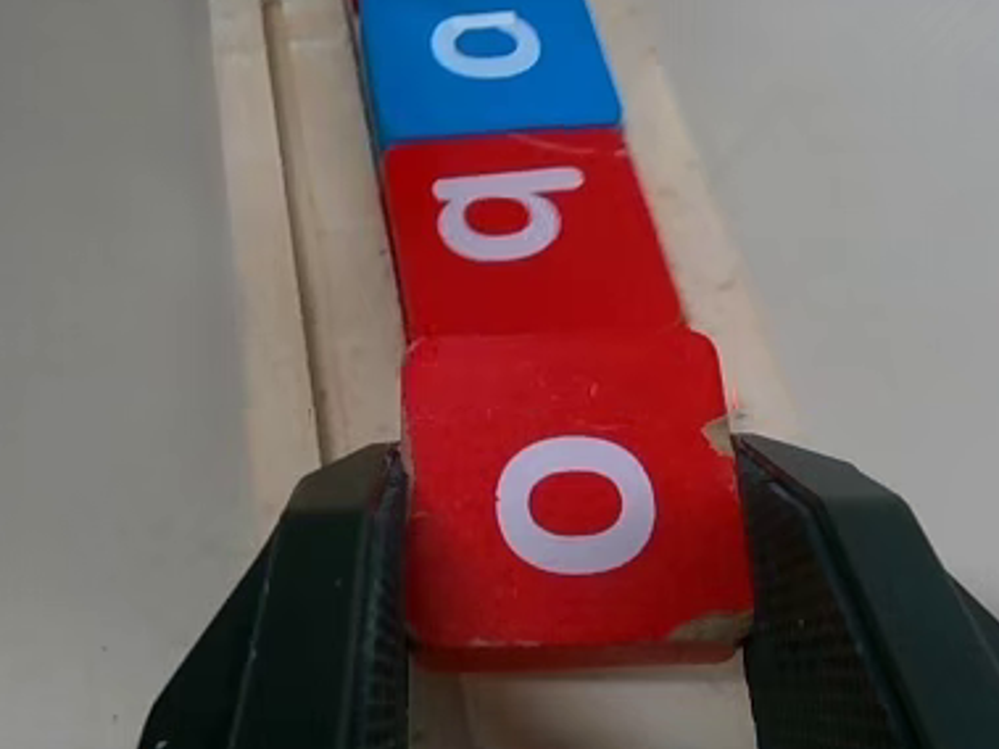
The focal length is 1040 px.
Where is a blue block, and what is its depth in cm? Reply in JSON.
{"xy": [470, 48], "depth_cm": 13.4}
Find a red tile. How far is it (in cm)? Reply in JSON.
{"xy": [575, 523], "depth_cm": 8.9}
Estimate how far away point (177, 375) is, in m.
0.119
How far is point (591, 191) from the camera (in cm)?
12.2
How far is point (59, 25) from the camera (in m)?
0.147
